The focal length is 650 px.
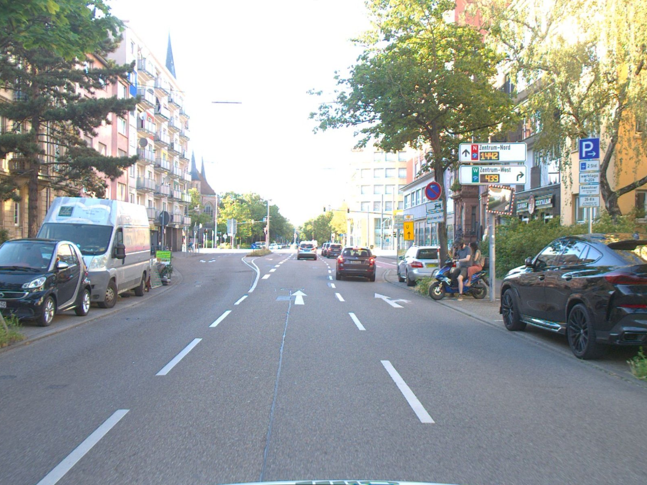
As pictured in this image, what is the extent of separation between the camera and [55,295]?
12393 millimetres

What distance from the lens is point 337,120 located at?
21.9 m

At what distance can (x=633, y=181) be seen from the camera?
70.5ft

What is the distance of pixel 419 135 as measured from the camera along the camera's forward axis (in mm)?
22631

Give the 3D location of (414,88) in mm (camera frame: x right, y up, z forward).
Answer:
(2729, 4408, 19668)

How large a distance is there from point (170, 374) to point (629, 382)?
5.26 m

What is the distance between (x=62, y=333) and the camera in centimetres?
1142

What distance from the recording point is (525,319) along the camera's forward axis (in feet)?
38.8

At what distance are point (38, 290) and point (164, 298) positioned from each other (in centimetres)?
708

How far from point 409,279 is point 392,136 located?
5410 millimetres

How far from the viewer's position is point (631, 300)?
26.9 feet

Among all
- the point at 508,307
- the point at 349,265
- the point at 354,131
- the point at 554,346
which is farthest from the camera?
the point at 349,265

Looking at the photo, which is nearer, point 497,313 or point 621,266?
point 621,266

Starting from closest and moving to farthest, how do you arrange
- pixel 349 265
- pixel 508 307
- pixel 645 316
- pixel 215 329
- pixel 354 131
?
pixel 645 316 → pixel 215 329 → pixel 508 307 → pixel 354 131 → pixel 349 265

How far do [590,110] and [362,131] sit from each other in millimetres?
7531

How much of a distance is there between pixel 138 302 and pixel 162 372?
407 inches

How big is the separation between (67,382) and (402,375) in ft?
12.4

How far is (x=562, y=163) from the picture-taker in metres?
20.4

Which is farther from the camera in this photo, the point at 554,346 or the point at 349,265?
the point at 349,265

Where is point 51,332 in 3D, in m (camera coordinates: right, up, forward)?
(-4.75, -1.50, 11.35)

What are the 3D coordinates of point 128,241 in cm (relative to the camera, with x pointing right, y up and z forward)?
(-521, 4, 1740)

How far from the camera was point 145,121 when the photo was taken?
6497 centimetres

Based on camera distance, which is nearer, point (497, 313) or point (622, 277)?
point (622, 277)
